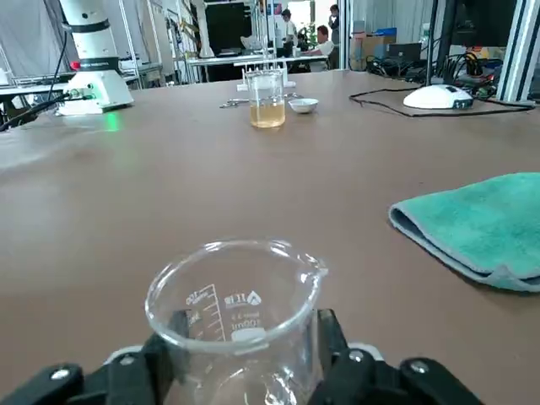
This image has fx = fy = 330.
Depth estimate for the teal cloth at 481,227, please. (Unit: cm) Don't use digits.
twenty-four centimetres
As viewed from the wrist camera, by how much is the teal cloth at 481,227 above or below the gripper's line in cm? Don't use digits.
up by three centimetres
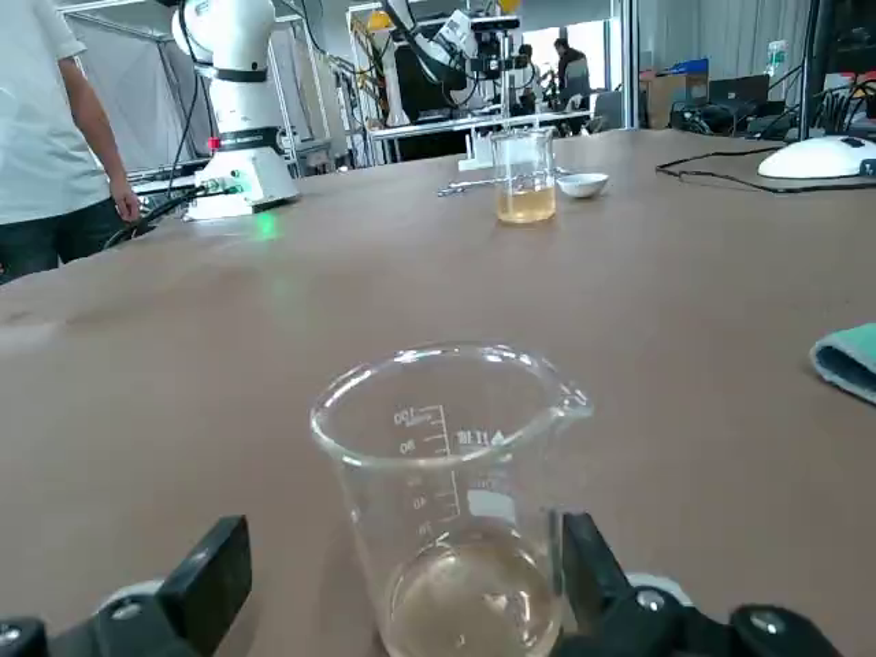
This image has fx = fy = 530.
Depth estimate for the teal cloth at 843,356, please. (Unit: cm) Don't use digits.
twenty-four centimetres
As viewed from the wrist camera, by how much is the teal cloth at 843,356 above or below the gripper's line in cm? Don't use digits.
up by three centimetres
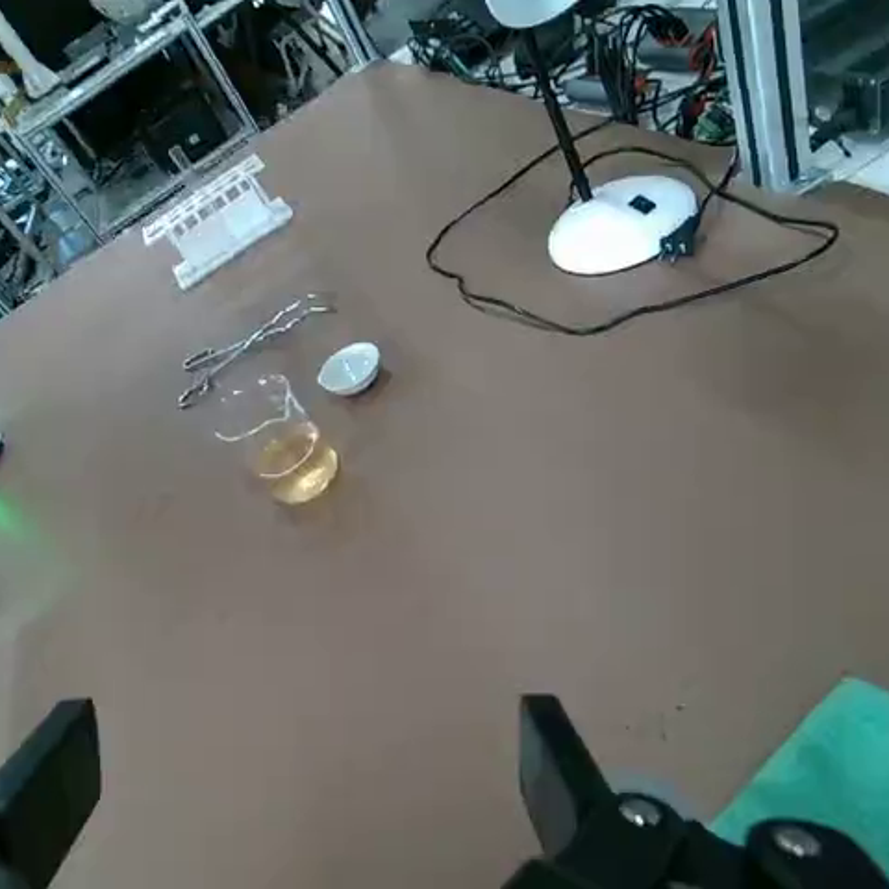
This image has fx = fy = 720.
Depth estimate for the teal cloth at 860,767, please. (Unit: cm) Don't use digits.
thirty-two centimetres
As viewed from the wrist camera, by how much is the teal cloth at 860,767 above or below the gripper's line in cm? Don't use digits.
down by eleven centimetres
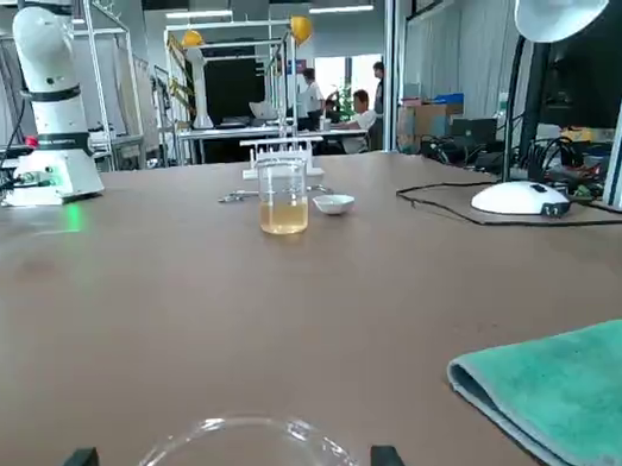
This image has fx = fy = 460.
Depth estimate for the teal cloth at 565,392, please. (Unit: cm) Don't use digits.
twenty-five centimetres
